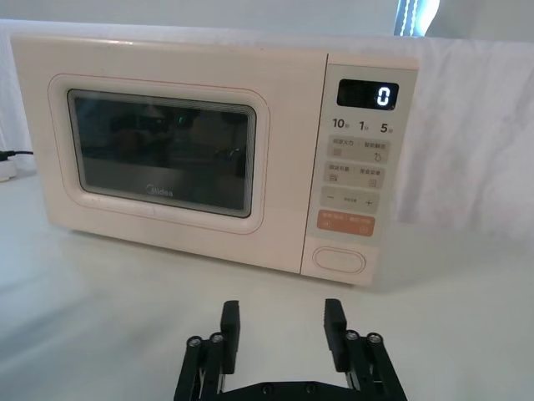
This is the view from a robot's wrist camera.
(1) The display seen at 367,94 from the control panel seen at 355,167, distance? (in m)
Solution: Straight line: 0.068 metres.
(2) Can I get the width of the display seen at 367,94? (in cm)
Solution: It's about 2.4 centimetres across.
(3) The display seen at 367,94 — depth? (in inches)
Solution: I'd say 11.7 inches.
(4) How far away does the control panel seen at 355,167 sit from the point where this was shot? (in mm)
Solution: 322 millimetres.
